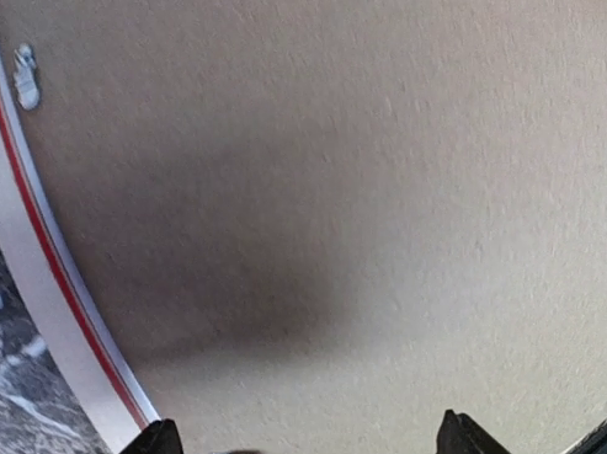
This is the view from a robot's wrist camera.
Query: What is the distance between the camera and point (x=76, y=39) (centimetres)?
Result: approx. 12.2 cm
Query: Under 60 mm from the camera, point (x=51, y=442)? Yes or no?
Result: no
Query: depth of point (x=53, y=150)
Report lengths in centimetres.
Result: approx. 12.6 cm
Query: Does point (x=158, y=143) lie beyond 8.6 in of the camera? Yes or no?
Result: no
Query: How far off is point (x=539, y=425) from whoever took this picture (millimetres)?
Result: approx. 161 mm
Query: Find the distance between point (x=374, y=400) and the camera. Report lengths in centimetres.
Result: approx. 14.9 cm
